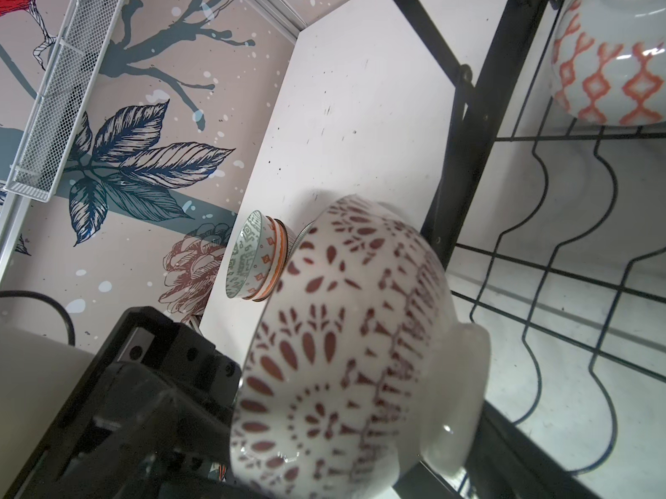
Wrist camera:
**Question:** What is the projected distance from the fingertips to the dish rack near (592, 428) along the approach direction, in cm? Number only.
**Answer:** 4.1

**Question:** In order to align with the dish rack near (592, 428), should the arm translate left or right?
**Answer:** right

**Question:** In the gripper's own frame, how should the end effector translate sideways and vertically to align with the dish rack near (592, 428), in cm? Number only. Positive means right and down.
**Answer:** (15.8, 7.5)

